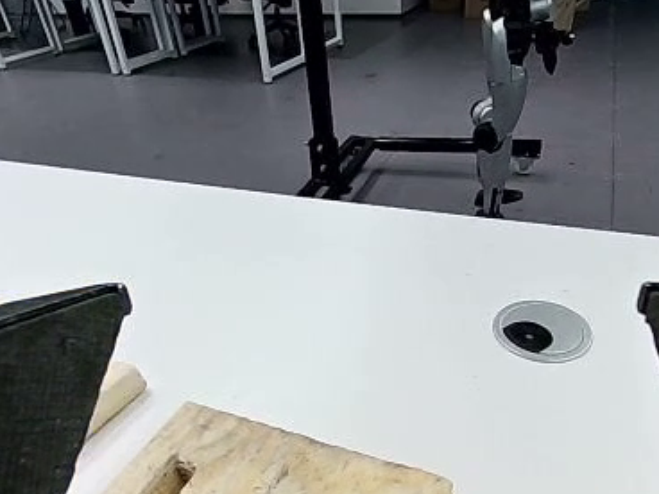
Out of the spot at pixel (265, 453) and the spot at pixel (328, 344), closest to the camera is the spot at pixel (265, 453).
The estimated depth of the spot at pixel (262, 389) from the camera is 12.2 inches.
Measured from the camera, the closer of the spot at pixel (230, 330) and the spot at pixel (264, 414) is the spot at pixel (264, 414).
For the spot at pixel (278, 210) versus the spot at pixel (471, 310), closer to the camera is the spot at pixel (471, 310).
From the spot at pixel (264, 414) to the spot at pixel (265, 453) it is 2.2 inches.
